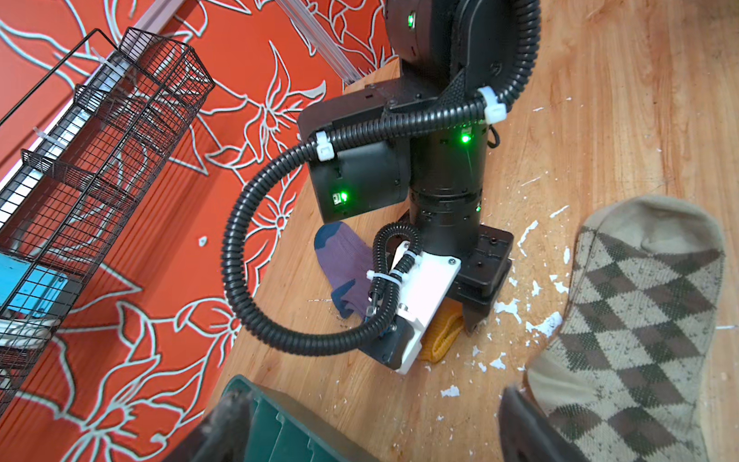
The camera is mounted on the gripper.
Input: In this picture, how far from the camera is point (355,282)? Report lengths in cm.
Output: roughly 44.7 cm
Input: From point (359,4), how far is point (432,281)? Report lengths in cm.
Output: roughly 74.2 cm
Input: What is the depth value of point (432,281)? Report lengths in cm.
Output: roughly 23.2 cm
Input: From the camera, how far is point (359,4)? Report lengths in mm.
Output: roughly 734 mm
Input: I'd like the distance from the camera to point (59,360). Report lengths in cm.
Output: roughly 47.4 cm
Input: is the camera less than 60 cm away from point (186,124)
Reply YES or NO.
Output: YES
